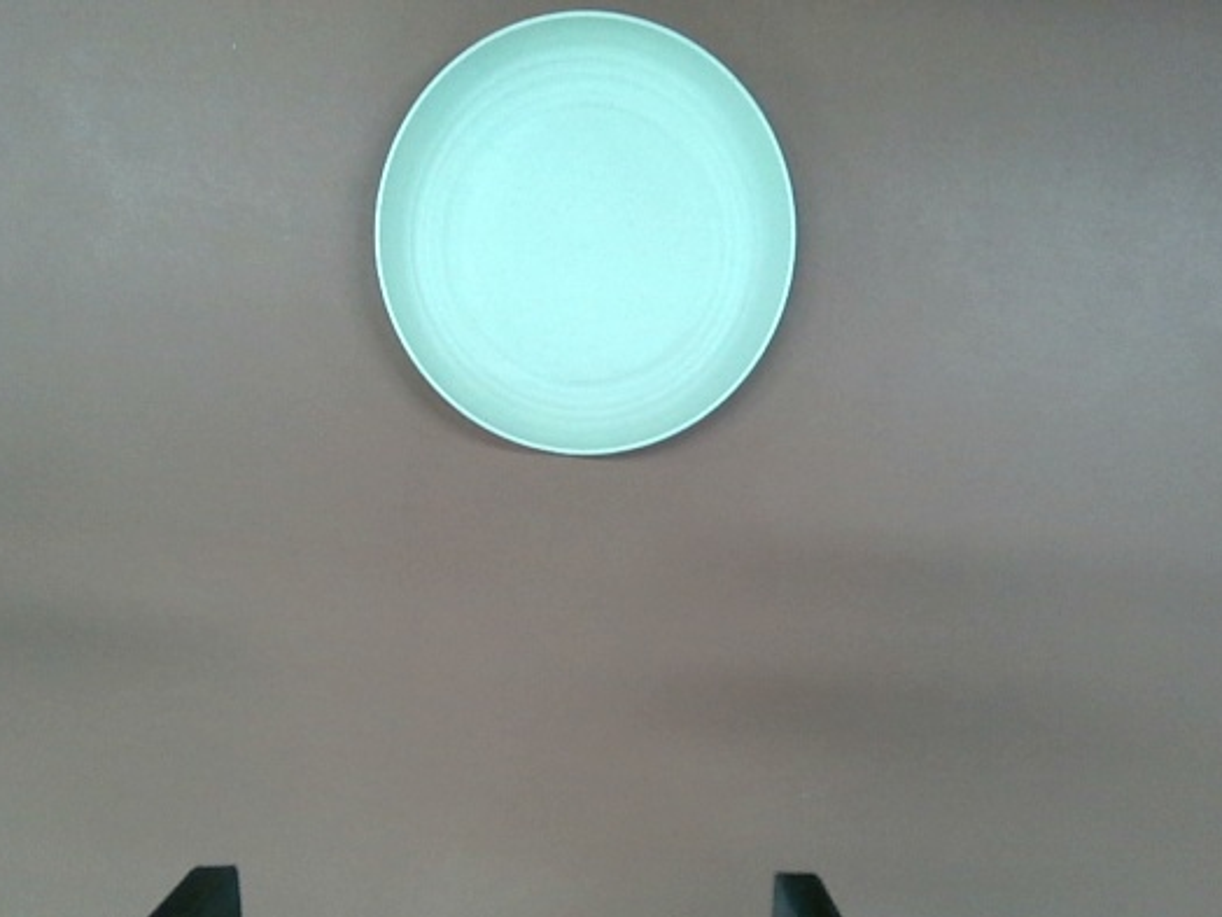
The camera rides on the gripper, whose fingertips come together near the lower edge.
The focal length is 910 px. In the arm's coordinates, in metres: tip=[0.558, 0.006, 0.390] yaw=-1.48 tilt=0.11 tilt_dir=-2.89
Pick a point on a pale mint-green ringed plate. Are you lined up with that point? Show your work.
Pale mint-green ringed plate: pixel (586, 215)
Where the gripper would land: (538, 517)
Gap right in the picture ≈ 0.029 m
Gap up in the picture ≈ 0.169 m
Picture right, in the arm's axes = (cos(yaw), sin(yaw)) = (cos(-1.48), sin(-1.48)) = (0.091, -0.996)
Picture up, in the arm's axes = (-sin(yaw), cos(yaw)) = (0.996, 0.091)
Move = gap right × picture right + gap up × picture up = 0.029 × (0.091, -0.996) + 0.169 × (0.996, 0.091) = (0.171, -0.014) m
Target = tip + move = (0.558, 0.006) + (0.171, -0.014) = (0.729, -0.008) m
Length of the move = √(0.171² + (-0.014)²) = 0.172 m
Lined up (within 0.02 m)? 0.172 ≥ 0.02, so no
